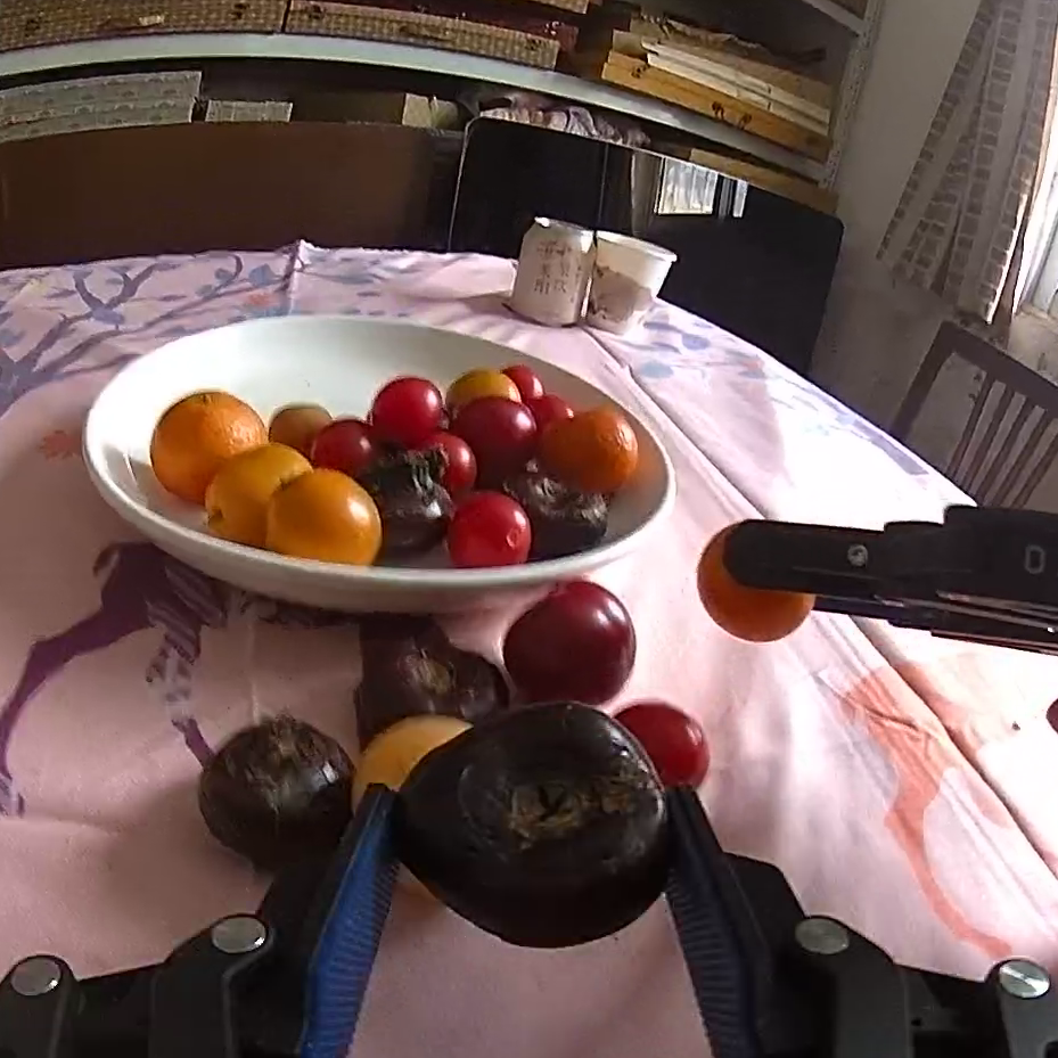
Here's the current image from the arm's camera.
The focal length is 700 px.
**Question:** If the camera were focused on the paper cup, would switching to the dark brown fruit near column 539, row 821 mean focusing farther away?
**Answer:** No.

**Question:** Which side of the frame, right or left, holds the white bowl near column 265, row 360?
**Answer:** Left.

